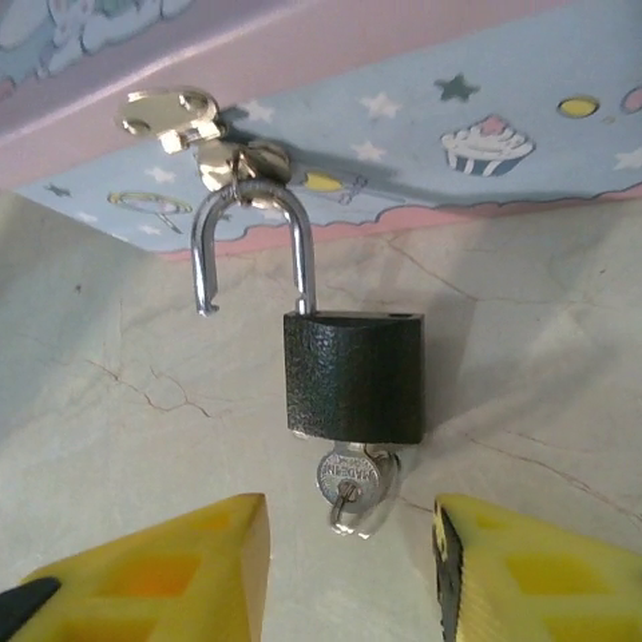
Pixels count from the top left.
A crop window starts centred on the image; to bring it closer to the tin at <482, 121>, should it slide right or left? Right
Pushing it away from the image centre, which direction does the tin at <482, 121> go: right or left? Right
